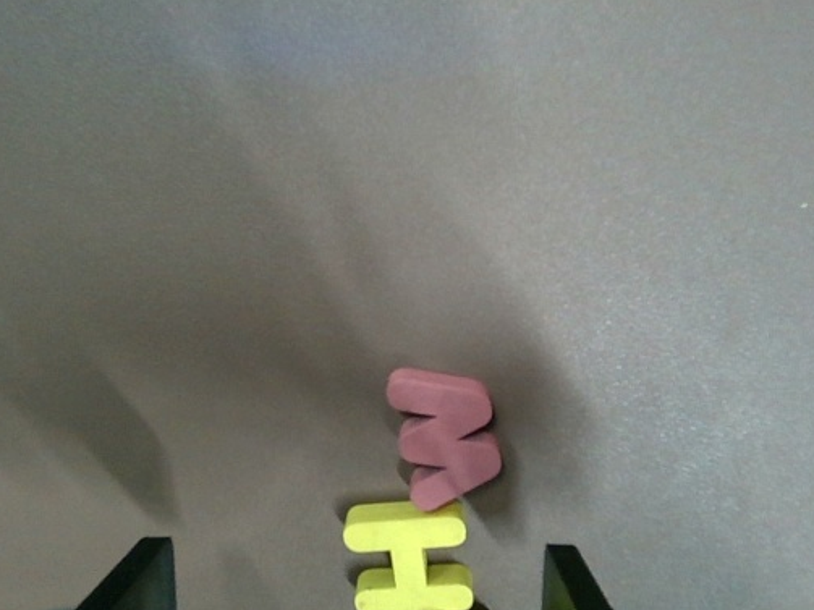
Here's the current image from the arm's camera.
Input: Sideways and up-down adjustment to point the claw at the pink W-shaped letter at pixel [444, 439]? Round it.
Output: 2 centimetres to the right, 4 centimetres up
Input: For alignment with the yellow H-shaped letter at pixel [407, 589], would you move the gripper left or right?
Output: Right
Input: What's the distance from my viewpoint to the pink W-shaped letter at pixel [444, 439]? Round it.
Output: 15 centimetres
